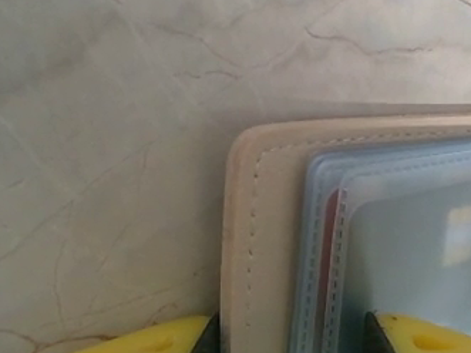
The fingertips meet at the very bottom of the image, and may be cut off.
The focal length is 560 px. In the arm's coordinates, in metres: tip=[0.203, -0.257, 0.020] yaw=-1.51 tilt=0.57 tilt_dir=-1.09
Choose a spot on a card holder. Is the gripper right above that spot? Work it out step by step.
Card holder: at (263, 258)
Spot straight below the gripper: (292, 342)
Error right in the image ≈ -0.005 m
Error up in the image ≈ 0.016 m
Image right, in the arm's axes = (cos(yaw), sin(yaw)) = (cos(-1.51), sin(-1.51)) = (0.061, -0.998)
Image up, in the arm's axes = (-sin(yaw), cos(yaw)) = (0.998, 0.061)
Move = error right · image right + error up · image up = -0.005 · (0.061, -0.998) + 0.016 · (0.998, 0.061) = (0.016, 0.006) m
New position = tip + move = (0.203, -0.257) + (0.016, 0.006) = (0.219, -0.251) m
Distance to move = √(0.016² + 0.006²) = 0.017 m
Lined up (within 0.02 m)? 0.017 < 0.02, so yes
